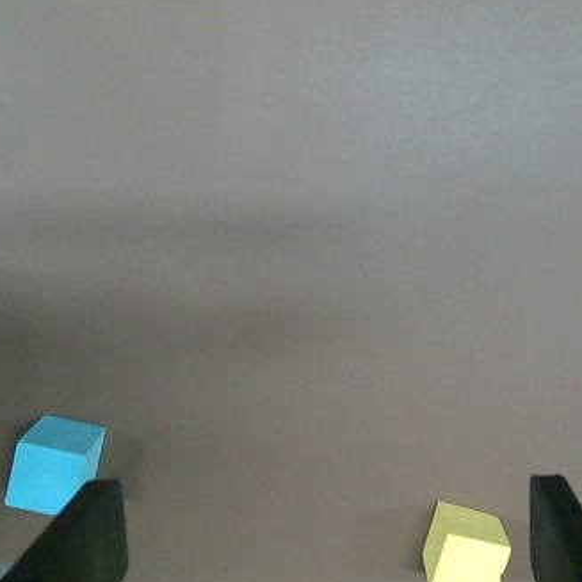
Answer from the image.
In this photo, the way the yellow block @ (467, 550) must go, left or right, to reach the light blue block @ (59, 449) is left.
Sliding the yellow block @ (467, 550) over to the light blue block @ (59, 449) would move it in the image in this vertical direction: up.
